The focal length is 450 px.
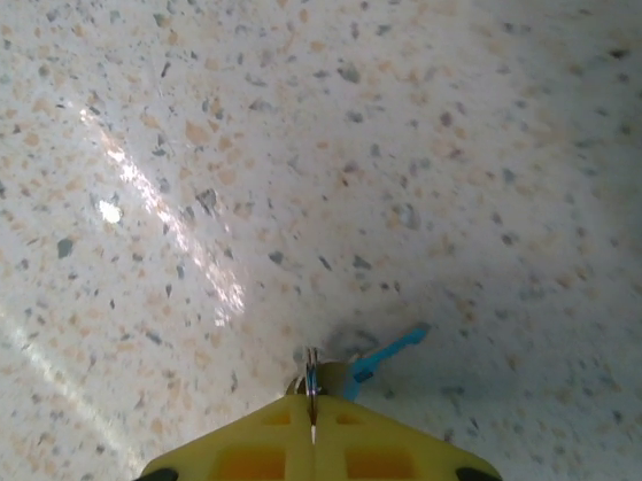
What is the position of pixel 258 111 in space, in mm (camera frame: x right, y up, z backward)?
(-12, 26, -90)

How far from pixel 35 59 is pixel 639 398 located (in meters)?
0.146

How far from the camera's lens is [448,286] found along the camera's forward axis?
3.72 inches

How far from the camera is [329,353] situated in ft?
0.327

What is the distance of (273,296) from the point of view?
0.098 m

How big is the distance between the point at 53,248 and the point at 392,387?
0.083m

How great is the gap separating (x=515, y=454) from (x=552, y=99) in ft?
0.252

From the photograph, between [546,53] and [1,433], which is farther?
[1,433]

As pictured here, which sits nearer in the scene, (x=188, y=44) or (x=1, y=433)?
(x=188, y=44)

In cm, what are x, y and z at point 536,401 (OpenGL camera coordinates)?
(4.7, -3.5, -9.8)

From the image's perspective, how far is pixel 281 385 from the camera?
10.2 centimetres

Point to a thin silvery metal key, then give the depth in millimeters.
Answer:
(309, 383), 93 millimeters

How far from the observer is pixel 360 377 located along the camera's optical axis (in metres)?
0.100

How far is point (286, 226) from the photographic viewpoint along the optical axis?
9.5 centimetres

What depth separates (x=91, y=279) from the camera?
0.330 ft

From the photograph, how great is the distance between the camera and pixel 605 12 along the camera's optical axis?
82 millimetres

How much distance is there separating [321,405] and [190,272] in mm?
40

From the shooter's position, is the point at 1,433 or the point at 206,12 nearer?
the point at 206,12
